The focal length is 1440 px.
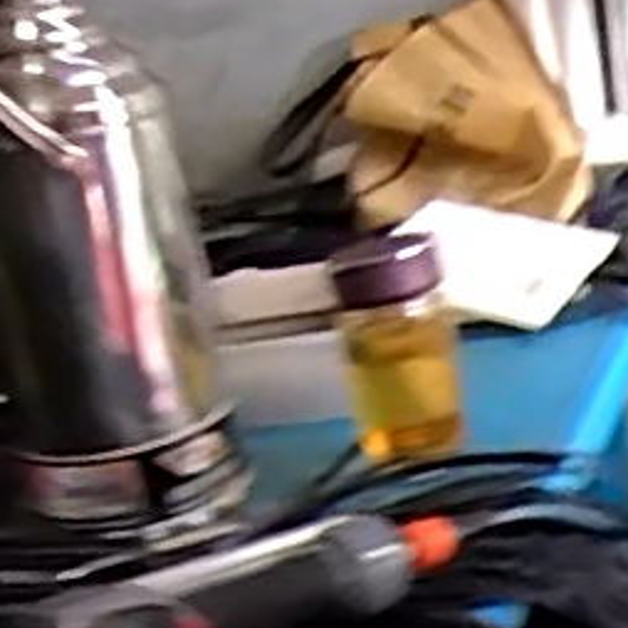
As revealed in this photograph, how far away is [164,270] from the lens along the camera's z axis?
3.236ft

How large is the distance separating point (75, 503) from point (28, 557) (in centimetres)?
4.8

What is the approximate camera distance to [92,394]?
100.0 cm

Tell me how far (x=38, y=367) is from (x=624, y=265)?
0.572 meters

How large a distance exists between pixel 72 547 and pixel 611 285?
0.564 metres

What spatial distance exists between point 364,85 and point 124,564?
0.642m

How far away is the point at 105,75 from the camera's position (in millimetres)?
908

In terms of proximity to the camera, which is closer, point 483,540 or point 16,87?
point 483,540

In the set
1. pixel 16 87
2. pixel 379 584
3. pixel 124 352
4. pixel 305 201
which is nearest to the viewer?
pixel 379 584

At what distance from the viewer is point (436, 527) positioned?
79.8 centimetres

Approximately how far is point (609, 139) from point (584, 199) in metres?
0.136

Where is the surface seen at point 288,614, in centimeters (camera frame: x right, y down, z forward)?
(-1.3, 15.4, 73.7)

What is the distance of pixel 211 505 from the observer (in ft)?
3.233

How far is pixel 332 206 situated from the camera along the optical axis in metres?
1.489

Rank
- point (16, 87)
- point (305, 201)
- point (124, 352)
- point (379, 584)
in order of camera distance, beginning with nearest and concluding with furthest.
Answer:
point (379, 584)
point (16, 87)
point (124, 352)
point (305, 201)

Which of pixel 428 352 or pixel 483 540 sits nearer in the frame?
pixel 483 540

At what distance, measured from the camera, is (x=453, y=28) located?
4.640ft

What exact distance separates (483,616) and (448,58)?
0.743m

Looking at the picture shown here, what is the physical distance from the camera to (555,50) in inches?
58.17

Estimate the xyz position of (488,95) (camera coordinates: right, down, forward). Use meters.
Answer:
(0.165, -0.206, 1.366)

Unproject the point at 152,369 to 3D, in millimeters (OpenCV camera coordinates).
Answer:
(-112, 39, 1024)

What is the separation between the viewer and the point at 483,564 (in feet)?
2.670

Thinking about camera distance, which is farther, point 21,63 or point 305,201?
point 305,201
